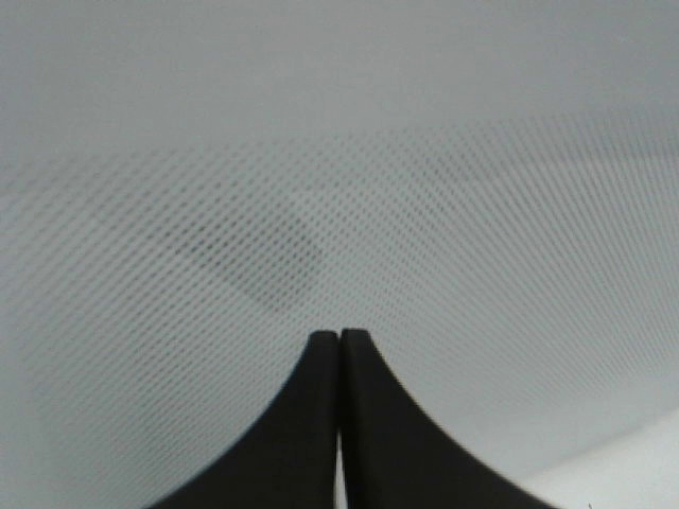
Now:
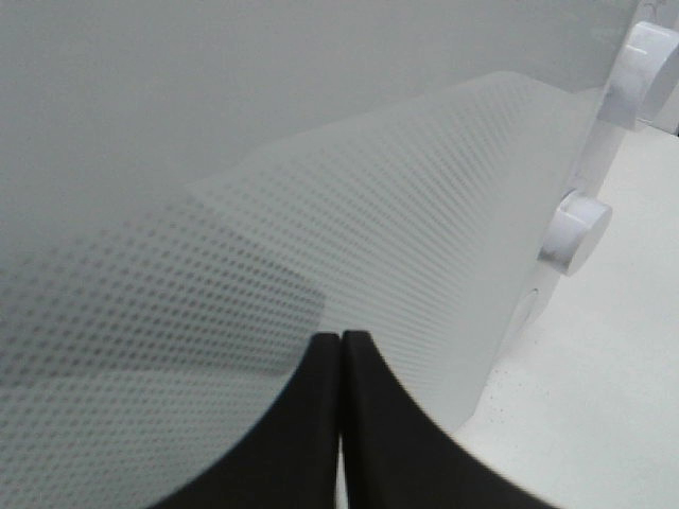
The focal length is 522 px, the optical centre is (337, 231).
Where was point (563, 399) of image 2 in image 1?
out of view
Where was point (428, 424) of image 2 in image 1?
on the gripper
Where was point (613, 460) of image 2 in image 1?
out of view
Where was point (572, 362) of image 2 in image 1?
out of view
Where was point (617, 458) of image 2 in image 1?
out of view
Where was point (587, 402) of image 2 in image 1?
out of view
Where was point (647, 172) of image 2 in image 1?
out of view
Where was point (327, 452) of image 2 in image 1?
on the gripper
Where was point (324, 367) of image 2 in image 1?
on the gripper
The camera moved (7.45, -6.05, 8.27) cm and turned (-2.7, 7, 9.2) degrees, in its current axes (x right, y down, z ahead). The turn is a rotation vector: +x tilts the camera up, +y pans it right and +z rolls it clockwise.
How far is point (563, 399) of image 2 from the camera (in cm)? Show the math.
Match in image 1: out of view, so can't triangulate
Estimated depth ~ 32.7 cm
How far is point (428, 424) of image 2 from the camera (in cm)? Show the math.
Match in image 1: it moves with the camera, so can't triangulate
Estimated depth ~ 8.0 cm
